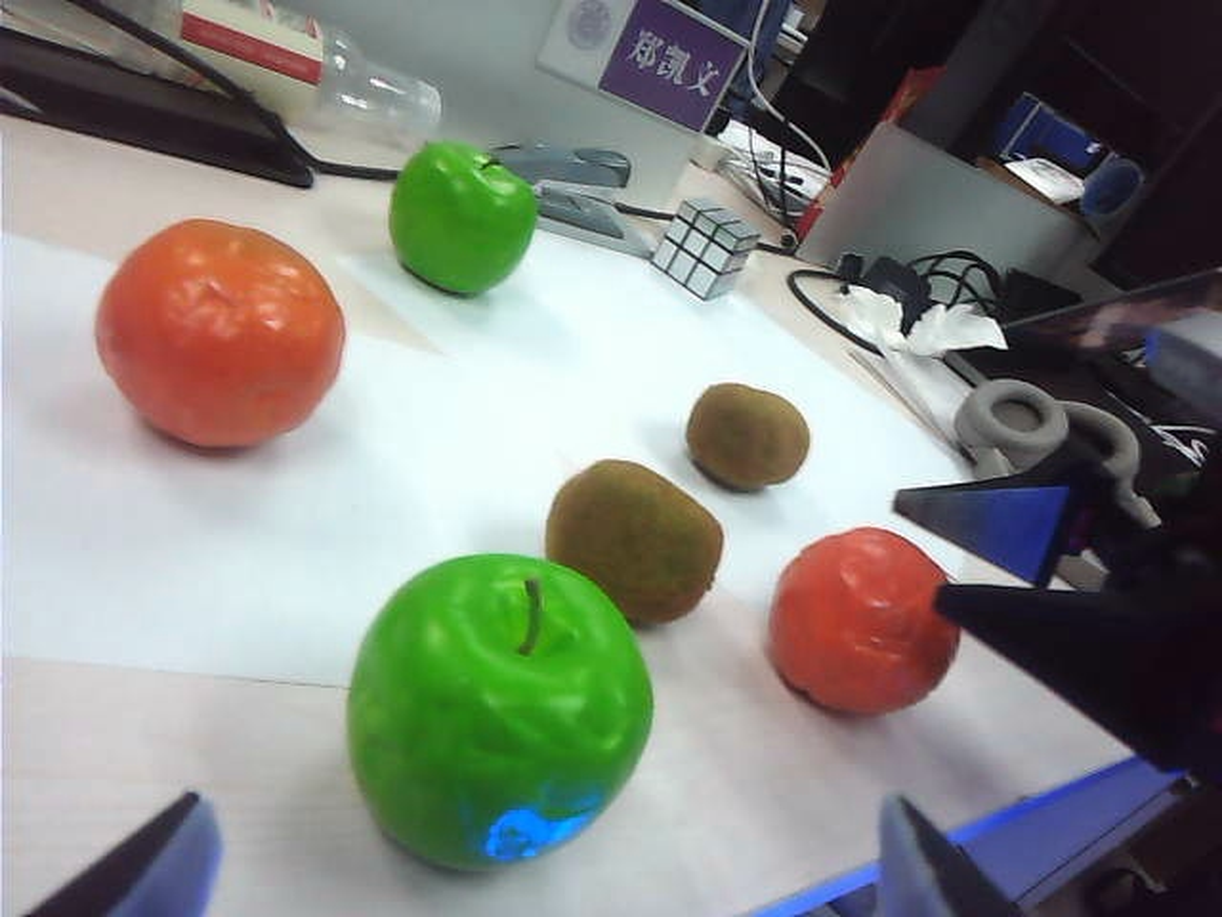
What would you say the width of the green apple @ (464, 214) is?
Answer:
76 millimeters
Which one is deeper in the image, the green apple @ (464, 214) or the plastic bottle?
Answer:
The plastic bottle
